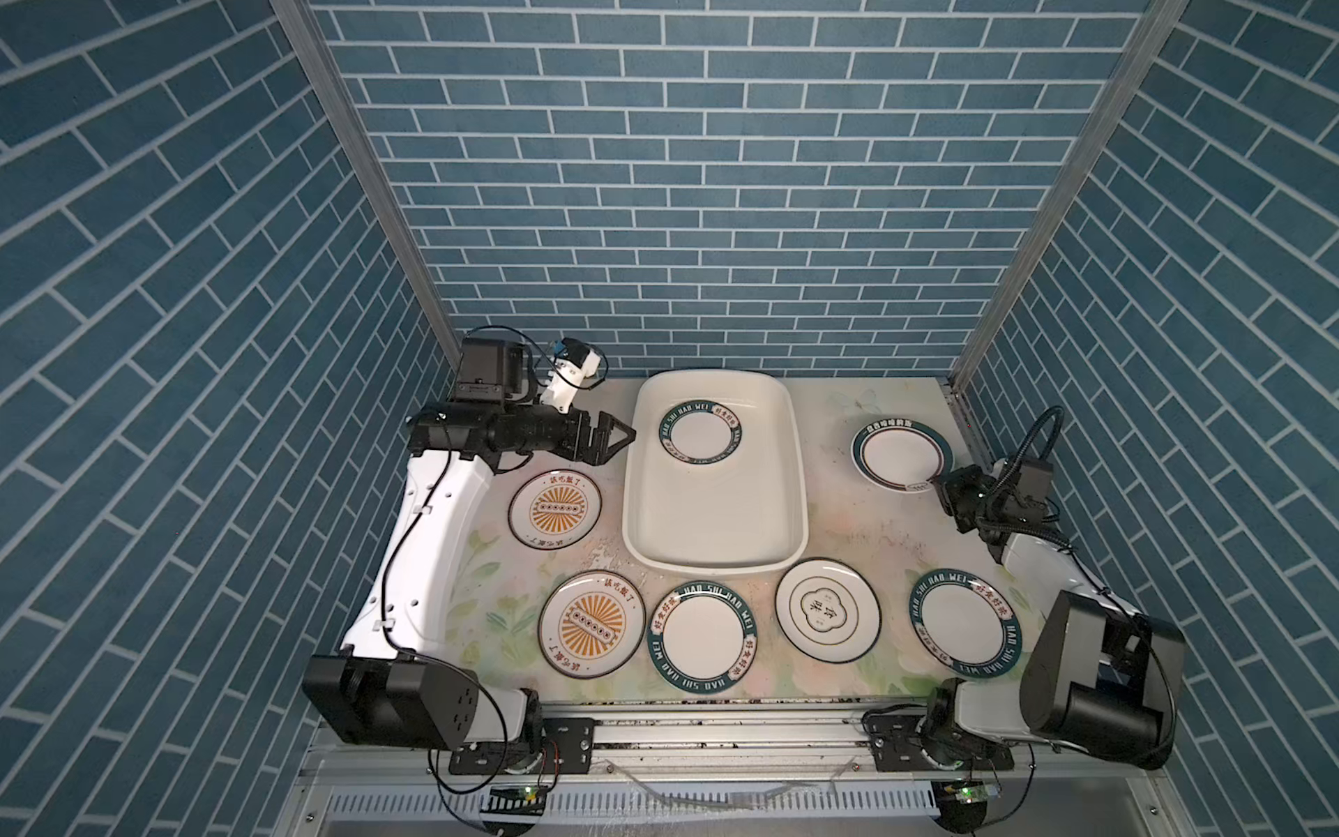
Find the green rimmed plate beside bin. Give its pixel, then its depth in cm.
(699, 432), 112.2 cm
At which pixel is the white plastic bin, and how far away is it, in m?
(714, 485), 1.044 m
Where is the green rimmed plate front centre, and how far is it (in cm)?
(702, 637), 84.8 cm
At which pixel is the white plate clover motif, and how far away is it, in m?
(827, 610), 0.881 m
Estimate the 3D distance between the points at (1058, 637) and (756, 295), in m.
0.807
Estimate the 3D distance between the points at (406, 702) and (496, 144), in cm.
83.8
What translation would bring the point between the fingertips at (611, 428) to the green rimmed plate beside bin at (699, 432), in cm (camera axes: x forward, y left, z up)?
39.0, -12.7, -0.9
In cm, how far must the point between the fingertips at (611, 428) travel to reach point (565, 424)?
10.2
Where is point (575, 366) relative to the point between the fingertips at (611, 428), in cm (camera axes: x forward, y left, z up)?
-9.0, 3.1, 7.8
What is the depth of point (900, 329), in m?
1.161
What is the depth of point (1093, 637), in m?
0.443
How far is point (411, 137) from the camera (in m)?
0.848
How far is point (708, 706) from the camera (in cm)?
81.4
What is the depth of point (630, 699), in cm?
81.4
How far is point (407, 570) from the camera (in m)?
0.425
